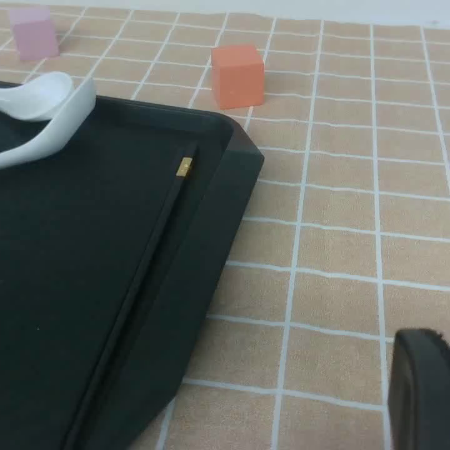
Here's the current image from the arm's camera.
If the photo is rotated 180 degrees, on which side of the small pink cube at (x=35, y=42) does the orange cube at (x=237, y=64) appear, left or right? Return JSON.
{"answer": "left"}
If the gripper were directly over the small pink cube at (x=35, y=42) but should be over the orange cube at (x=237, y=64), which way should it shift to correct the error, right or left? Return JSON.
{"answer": "right"}
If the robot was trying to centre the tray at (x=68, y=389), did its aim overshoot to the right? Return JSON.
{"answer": "yes"}
